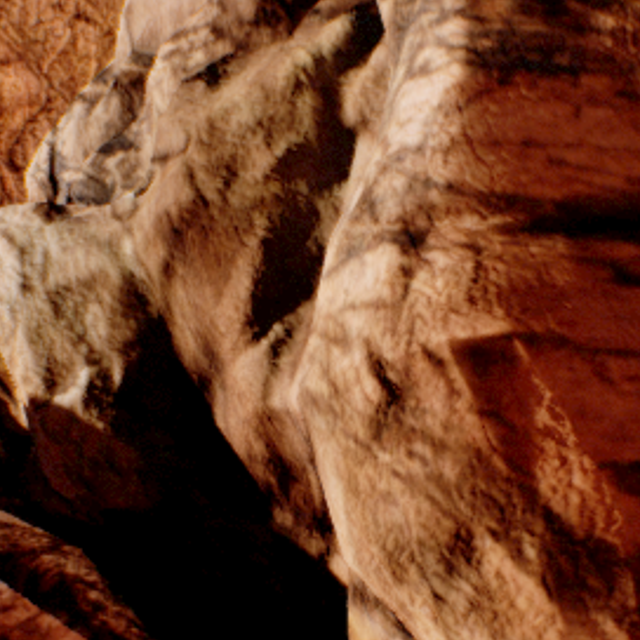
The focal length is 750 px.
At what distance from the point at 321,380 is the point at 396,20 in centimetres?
348

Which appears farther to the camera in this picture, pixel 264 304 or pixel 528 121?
pixel 264 304

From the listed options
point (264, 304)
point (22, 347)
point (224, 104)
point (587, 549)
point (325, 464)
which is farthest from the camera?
point (22, 347)

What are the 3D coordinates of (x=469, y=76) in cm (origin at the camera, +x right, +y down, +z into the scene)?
(109, -170, 560)

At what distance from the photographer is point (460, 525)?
4.16 m

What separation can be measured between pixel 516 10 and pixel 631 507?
13.2 ft

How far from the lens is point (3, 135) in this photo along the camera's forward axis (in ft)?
91.5

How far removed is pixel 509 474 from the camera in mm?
3949

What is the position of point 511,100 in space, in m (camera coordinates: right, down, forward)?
(1.38, -1.52, 5.49)

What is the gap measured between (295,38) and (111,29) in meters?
23.8

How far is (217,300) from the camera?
7690mm

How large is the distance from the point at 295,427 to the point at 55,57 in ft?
85.9

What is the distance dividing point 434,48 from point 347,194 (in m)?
1.74

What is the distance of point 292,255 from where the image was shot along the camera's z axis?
7.29 metres

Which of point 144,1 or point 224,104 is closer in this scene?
point 224,104

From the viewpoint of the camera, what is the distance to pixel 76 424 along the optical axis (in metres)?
8.66

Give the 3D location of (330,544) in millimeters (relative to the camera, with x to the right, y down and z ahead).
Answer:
(125, 2337, 7506)

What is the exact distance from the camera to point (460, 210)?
4918mm

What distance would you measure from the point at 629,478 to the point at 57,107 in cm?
2924

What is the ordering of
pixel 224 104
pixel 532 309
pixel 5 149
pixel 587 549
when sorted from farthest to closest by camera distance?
pixel 5 149, pixel 224 104, pixel 532 309, pixel 587 549

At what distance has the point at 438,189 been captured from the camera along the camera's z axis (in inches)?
197

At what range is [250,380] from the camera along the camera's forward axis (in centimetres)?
729

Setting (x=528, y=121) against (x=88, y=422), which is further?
(x=88, y=422)
